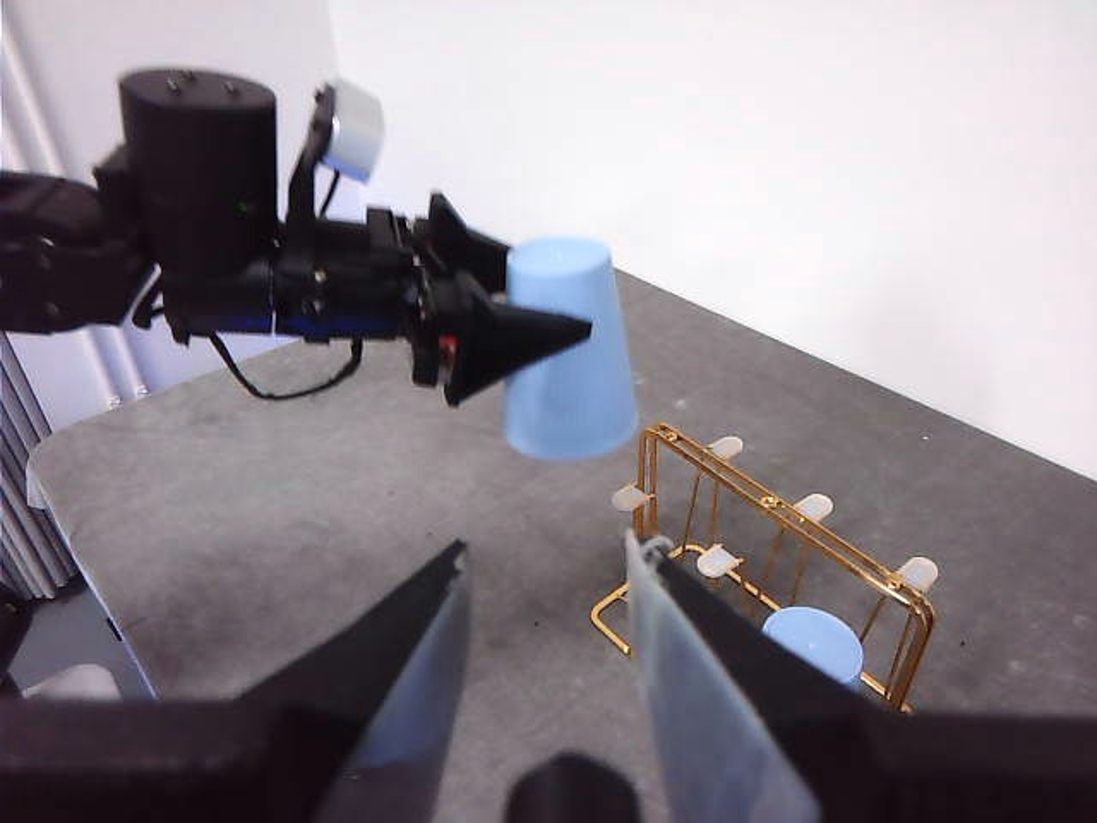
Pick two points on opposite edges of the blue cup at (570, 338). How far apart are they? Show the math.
Actual span ≈ 12.4 cm
Edge pixels: (570, 237), (570, 458)
Span in the image = 458 − 237 = 221 px
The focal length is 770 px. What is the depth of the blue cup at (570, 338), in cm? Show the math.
Depth = focal length × actual span / span in the image = 770 × 12.4 / 221 = 43.2 cm
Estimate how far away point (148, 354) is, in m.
1.29
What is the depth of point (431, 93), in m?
1.29
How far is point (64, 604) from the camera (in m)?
1.56
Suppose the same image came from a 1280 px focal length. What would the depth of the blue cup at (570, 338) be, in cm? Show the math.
Depth = focal length × actual span / span in the image = 1280 × 12.4 / 221 = 71.8 cm
